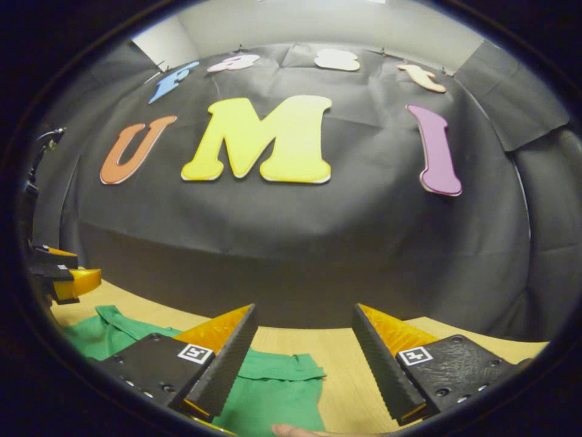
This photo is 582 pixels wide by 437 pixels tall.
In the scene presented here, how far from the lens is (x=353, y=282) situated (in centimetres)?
35.1

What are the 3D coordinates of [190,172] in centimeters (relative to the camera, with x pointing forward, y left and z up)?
(39.6, 23.7, 12.3)

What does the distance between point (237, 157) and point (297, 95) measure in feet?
0.95

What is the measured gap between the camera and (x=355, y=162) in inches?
15.00

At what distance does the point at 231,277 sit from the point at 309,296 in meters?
0.16

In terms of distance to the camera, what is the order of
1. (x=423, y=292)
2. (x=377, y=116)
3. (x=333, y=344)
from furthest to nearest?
1. (x=377, y=116)
2. (x=423, y=292)
3. (x=333, y=344)

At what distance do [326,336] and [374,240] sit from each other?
9.83 inches

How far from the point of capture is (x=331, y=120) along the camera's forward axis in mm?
419

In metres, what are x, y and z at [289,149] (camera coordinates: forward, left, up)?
(0.397, 0.006, 0.170)

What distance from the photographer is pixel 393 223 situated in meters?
0.35

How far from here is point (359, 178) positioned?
0.37 metres

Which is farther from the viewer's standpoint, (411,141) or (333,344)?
(411,141)

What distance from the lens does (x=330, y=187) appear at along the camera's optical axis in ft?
1.22

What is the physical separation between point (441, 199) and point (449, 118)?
384 mm

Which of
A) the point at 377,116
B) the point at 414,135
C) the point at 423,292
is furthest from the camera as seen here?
the point at 377,116

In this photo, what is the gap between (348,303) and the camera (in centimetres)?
35.3

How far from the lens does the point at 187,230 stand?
14.14 inches

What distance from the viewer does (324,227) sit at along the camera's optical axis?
0.35m

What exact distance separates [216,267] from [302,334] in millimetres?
237

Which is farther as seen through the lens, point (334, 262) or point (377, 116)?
point (377, 116)

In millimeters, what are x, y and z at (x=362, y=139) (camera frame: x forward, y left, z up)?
(396, -163, 210)

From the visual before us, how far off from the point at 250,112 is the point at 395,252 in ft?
1.73
